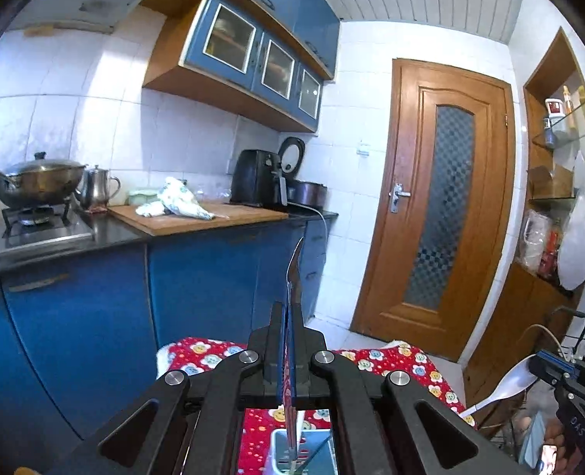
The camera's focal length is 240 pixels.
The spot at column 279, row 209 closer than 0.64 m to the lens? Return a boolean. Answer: false
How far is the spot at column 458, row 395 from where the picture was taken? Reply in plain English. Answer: Approximately 0.913 m.
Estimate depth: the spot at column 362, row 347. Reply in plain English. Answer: The depth is 1.424 m.
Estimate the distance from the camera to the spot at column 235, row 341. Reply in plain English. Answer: Somewhere near 0.904 m.
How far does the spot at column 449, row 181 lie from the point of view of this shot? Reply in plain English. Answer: Its depth is about 1.173 m.
